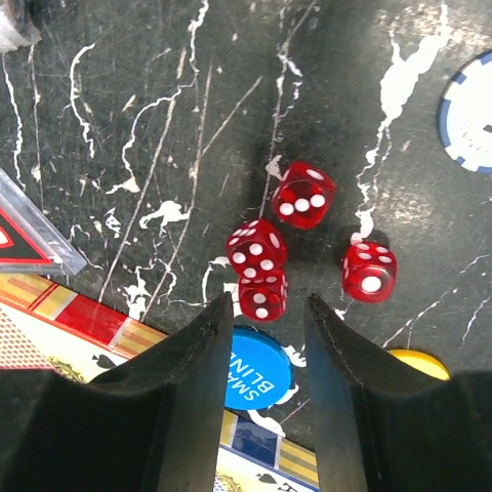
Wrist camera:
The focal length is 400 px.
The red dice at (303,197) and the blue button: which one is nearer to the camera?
The red dice is nearer.
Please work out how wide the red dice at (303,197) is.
Best guess: 18mm.
